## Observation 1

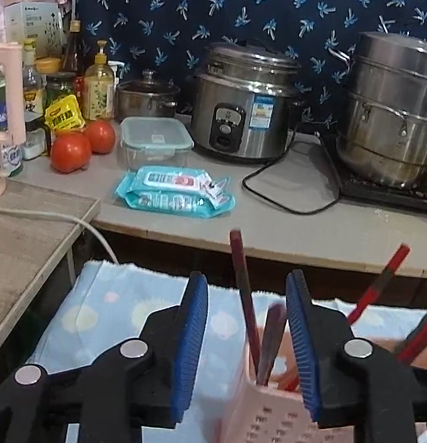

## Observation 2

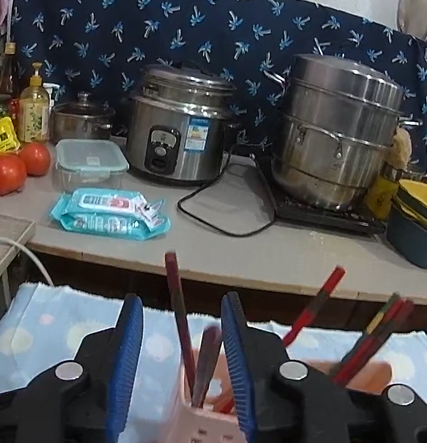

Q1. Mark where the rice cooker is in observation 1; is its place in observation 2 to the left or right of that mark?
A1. left

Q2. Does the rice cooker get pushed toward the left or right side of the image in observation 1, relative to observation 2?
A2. right

